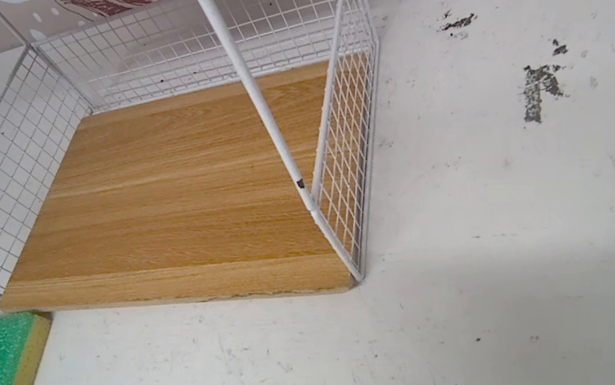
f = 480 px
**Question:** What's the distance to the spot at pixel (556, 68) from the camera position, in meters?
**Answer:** 0.322 meters

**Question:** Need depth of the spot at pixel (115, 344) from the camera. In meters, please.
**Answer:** 0.340 meters

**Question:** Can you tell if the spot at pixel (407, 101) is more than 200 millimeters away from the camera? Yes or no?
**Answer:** yes

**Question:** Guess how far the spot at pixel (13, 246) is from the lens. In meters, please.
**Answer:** 0.446 meters

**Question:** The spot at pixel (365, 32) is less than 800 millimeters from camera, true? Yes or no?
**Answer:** yes

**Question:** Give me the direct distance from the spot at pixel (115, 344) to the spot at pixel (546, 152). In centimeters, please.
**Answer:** 31.3 centimeters

